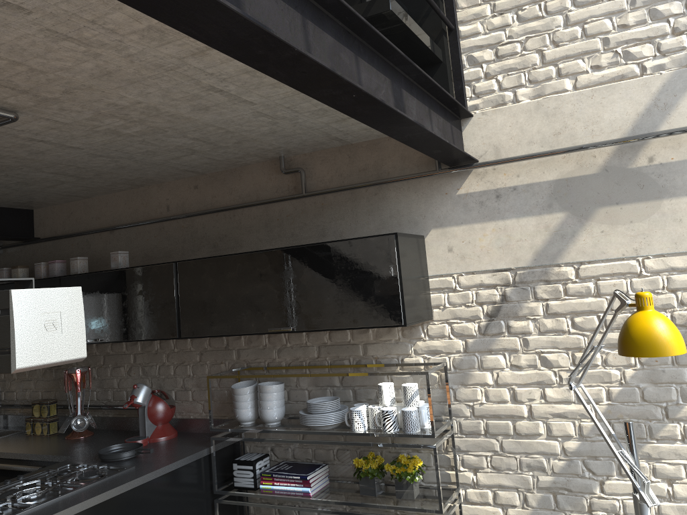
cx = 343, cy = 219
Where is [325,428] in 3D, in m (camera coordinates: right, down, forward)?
(-0.09, 1.04, 2.93)

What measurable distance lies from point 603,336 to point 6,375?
4151mm

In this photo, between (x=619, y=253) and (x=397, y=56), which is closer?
(x=397, y=56)

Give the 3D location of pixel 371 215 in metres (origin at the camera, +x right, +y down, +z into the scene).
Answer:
(0.15, -0.02, 3.15)

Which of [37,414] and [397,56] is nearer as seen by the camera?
[397,56]

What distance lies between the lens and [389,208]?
10.2ft

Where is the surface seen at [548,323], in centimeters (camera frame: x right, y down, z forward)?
(94, 48, 272)

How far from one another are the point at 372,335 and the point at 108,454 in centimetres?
147

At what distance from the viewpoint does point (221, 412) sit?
350 cm

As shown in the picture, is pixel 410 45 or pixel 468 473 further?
pixel 468 473

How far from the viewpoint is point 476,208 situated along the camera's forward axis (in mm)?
2901

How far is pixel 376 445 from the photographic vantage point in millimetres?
2733

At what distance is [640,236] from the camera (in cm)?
257

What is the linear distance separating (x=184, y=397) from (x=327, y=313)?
137 centimetres

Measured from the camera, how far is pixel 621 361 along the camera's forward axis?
2575mm

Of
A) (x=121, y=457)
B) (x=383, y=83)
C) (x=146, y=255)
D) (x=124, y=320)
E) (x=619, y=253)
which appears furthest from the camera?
(x=146, y=255)

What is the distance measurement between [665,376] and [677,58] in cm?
136

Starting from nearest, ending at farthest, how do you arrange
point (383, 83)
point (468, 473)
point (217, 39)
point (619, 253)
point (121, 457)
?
point (217, 39)
point (383, 83)
point (619, 253)
point (468, 473)
point (121, 457)

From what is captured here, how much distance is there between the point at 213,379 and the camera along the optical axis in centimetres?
354

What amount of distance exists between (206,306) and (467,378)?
1.38 m

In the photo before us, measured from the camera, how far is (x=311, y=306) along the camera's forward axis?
2838 millimetres

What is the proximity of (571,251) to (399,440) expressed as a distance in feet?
4.13

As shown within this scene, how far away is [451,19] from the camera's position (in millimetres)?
2972
